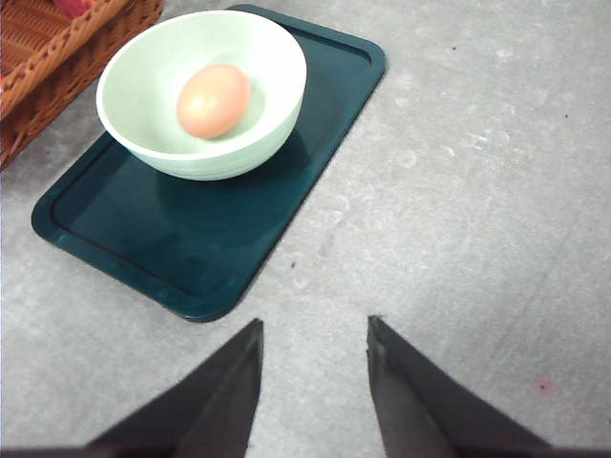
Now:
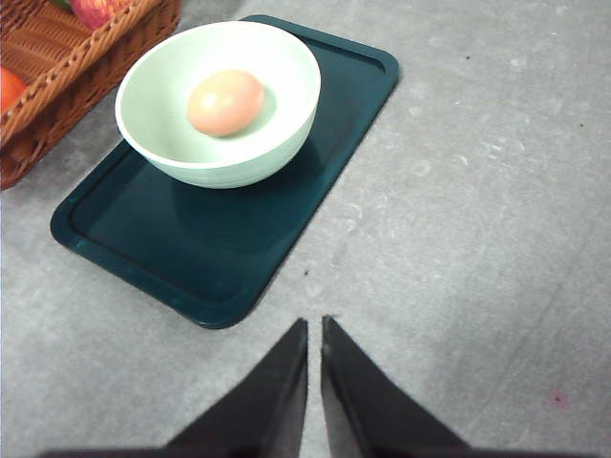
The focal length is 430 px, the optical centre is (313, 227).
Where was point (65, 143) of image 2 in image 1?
[46, 135]
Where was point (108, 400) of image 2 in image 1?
[92, 395]
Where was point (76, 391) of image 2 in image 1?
[60, 387]
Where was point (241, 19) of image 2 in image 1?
[225, 8]
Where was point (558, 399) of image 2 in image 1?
[542, 387]
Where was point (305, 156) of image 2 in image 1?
[291, 148]
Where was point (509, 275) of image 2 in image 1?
[494, 265]
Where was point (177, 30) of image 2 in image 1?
[160, 19]
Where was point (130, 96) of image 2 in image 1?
[112, 87]
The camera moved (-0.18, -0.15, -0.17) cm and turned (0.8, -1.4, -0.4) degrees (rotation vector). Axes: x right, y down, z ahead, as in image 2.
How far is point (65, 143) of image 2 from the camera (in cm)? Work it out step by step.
In image 1: (46, 135)
Lens distortion: small
Corrected for the turn = (46, 135) rotated by (-0.8, 1.4, 0.4) degrees = (62, 141)
Shift in x = 62 - 65 = -3 px, too small to triangulate
Depth ≈ 34.6 cm
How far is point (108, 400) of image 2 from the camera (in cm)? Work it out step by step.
In image 1: (92, 395)
Lens distortion: small
Corrected for the turn = (92, 395) rotated by (-0.8, 1.4, 0.4) degrees = (103, 398)
Shift in x = 103 - 108 = -5 px, too small to triangulate
Depth ≈ 24.8 cm
